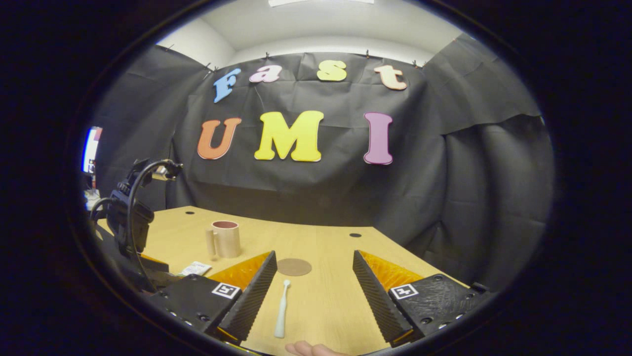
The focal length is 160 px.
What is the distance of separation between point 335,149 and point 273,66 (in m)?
0.963

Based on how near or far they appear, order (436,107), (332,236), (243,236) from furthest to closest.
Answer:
(436,107)
(332,236)
(243,236)

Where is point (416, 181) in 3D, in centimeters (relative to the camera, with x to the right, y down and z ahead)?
(51.2, -1.1, 73.4)

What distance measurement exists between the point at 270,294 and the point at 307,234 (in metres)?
0.394

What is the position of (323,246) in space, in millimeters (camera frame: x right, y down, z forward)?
(12, 229, 474)

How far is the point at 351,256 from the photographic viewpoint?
40.1 centimetres

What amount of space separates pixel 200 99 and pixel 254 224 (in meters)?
1.271

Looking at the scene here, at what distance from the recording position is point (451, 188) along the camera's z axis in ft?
2.089

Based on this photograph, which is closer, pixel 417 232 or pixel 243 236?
pixel 243 236

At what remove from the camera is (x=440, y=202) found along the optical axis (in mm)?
702

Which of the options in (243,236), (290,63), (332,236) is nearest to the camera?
(243,236)

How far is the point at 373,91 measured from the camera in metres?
0.797

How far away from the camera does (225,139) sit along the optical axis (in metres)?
0.815

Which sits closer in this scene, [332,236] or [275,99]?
[332,236]

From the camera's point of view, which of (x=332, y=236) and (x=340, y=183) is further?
(x=340, y=183)

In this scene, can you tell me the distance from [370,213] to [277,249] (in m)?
0.520

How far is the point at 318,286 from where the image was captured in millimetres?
252

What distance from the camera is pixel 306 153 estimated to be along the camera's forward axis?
0.767 m

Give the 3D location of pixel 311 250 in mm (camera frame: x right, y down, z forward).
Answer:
(-22, 226, 437)

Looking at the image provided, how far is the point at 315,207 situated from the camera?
77.6 centimetres

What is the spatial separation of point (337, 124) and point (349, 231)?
1.943 ft

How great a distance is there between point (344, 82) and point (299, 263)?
1080 mm

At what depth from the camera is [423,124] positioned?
2.403 ft
